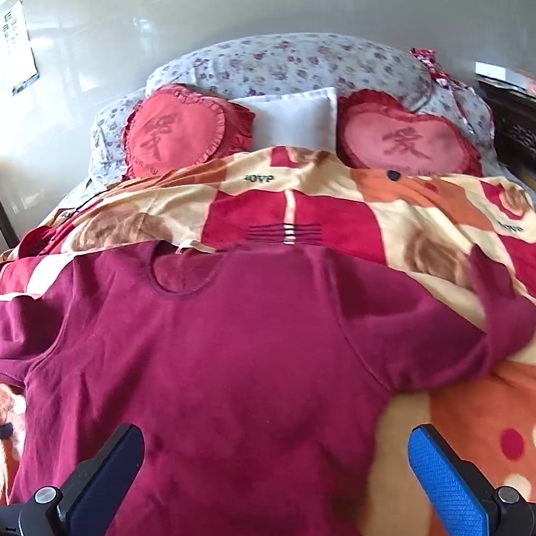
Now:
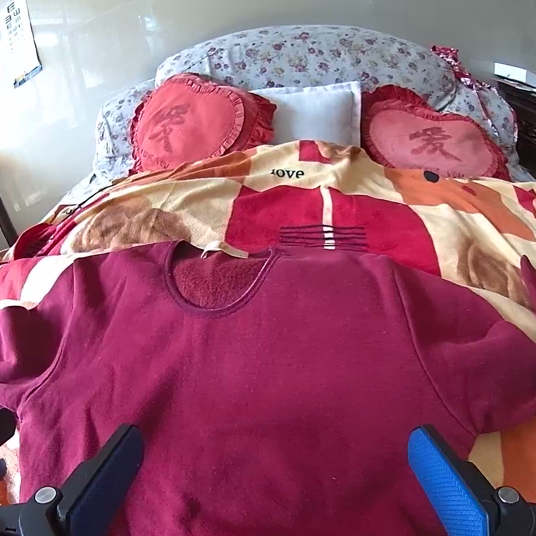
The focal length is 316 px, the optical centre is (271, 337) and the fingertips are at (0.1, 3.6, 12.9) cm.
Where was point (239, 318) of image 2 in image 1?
[201, 299]
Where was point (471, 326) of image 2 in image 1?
[396, 302]
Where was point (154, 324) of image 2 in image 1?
[137, 306]
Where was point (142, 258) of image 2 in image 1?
[128, 254]
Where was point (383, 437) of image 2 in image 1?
[311, 389]
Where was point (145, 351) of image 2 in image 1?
[130, 327]
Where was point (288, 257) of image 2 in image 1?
[245, 251]
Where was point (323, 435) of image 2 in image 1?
[262, 386]
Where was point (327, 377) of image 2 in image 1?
[267, 342]
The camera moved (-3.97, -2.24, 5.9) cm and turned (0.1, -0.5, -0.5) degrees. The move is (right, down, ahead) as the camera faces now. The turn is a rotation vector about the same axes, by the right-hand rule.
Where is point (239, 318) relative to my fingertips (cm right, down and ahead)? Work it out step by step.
In image 1: (201, 299)
Lens distortion: small
Without the rotation = (201, 299) rotated by (-0.1, 0.5, 0.5) degrees = (204, 299)
Disparity in x = 204 - 239 = -35 px
Pixels from centre = 204 - 271 = -67 px
Depth = (focal length × move right - pixels from centre × move ahead) / disparity = (316 × (-3.97) - (-67) × 5.9) / (-35) = (-1254.52 - (-395.3)) / (-35) = -859.22 / (-35) = 24.5 cm
Right of the camera = (x - centre x) × depth / focal length = (239 - 271) × 24.5 / 316 = -2.5 cm
Down from the camera = (y - centre y) × depth / focal length = (318 - 337) × 24.5 / 316 = -1.5 cm
Offset = (right, down, depth) - fingertips = (-2.5, -1.5, 24.5) - (0.1, 3.6, 12.9) = (-2.6, -5.1, 11.6) cm
Between the fingers? no
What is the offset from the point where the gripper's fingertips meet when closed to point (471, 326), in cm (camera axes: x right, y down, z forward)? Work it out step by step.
In image 1: (396, 302)
Lens distortion: too large to triangulate
Estimated depth ≈ 22.4 cm
Right of the camera ≈ 16.6 cm
Down from the camera ≈ -0.9 cm
Offset = (right, down, depth) - fingertips = (16.6, -0.9, 22.4) - (0.1, 3.6, 12.9) = (16.5, -4.5, 9.5) cm
Between the fingers? no
